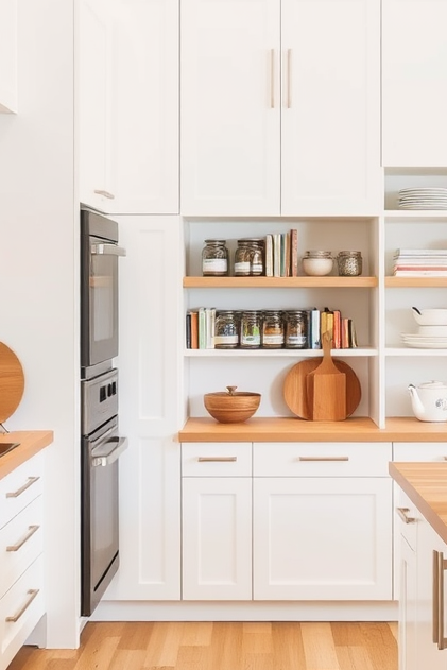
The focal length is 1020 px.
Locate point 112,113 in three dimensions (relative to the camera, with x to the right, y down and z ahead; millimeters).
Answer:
(-445, -891, 4060)

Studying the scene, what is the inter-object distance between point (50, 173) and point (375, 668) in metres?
2.07

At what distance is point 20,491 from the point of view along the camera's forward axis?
11.0ft

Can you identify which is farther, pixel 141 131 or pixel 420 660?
pixel 141 131

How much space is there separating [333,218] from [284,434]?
0.97 m

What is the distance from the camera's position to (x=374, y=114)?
4.06 metres

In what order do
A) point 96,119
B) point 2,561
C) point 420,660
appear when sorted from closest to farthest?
point 420,660
point 2,561
point 96,119

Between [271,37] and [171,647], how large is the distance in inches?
94.4

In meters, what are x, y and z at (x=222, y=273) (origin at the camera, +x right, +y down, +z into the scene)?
(0.00, -0.26, 4.28)

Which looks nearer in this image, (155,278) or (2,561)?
(2,561)

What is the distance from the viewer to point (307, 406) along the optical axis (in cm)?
443

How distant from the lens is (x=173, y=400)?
4.09 m

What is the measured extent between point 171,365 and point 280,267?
0.63 metres

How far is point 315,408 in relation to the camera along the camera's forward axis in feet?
14.4

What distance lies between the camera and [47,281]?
3633 mm

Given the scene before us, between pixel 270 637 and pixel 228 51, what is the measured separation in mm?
2312

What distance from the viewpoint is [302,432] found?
4.05 m

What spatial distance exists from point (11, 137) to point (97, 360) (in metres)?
0.86

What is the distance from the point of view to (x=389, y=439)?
157 inches

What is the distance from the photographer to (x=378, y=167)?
4.07 metres

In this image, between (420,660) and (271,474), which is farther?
(271,474)

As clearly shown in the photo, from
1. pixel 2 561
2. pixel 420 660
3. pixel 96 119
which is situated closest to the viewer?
pixel 420 660

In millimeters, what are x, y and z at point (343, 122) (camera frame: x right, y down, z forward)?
(488, -864, 4068)
